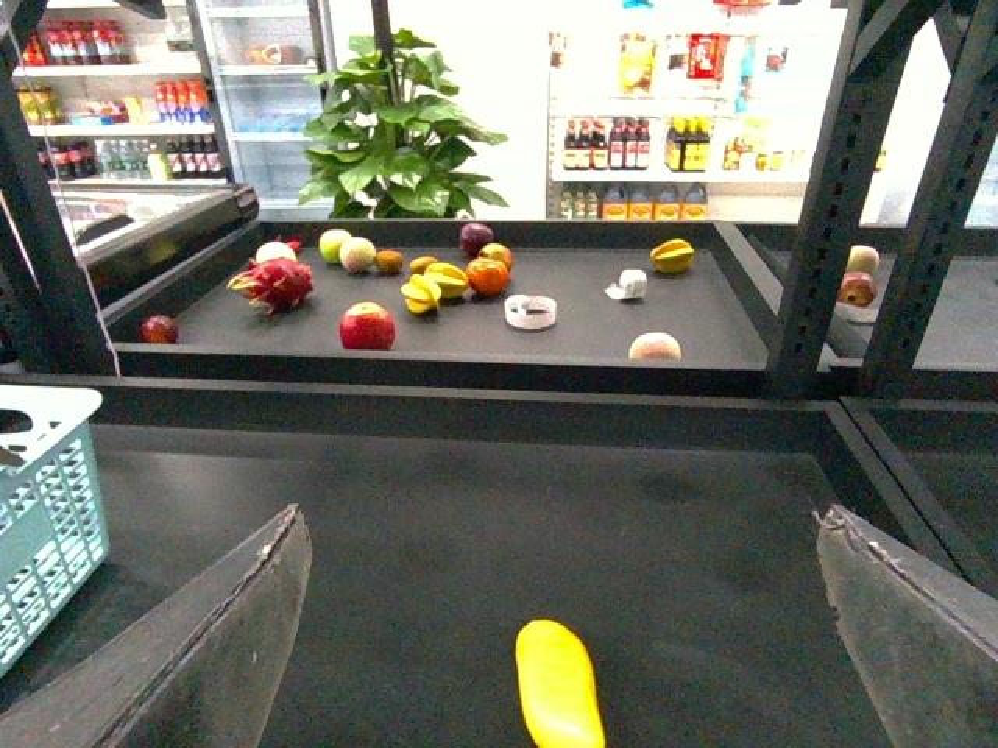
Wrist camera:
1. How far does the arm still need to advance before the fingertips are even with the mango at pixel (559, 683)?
Approximately 22.7 centimetres.
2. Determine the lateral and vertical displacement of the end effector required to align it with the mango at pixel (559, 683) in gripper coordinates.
Right: 3.8 centimetres, down: 38.1 centimetres.
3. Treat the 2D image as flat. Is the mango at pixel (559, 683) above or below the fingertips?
Below.
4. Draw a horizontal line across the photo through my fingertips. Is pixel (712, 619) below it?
Yes.
